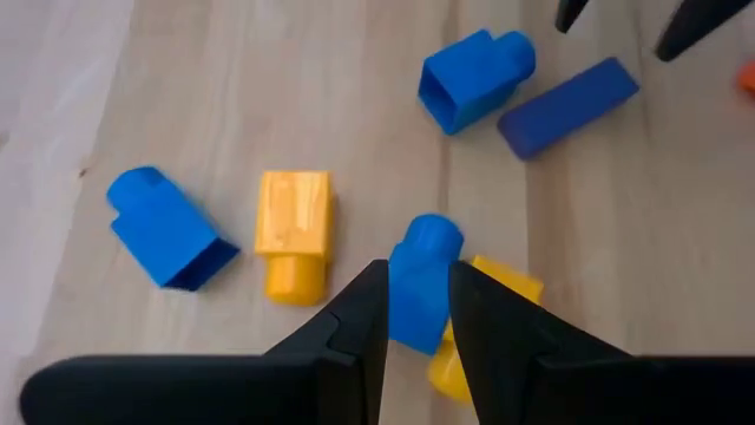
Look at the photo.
Suppose a light puff of air blows the blue block seen at (166, 234) slightly toward the camera's right. Do the blue block seen at (166, 234) and the smaller blue brick seen at (572, 105) end up further apart or closer together?

Closer together.

If you stuck a marker halfway between the blue block seen at (166, 234) and the smaller blue brick seen at (572, 105), which side of the marker would the smaller blue brick seen at (572, 105) be on, left or right?

Right.

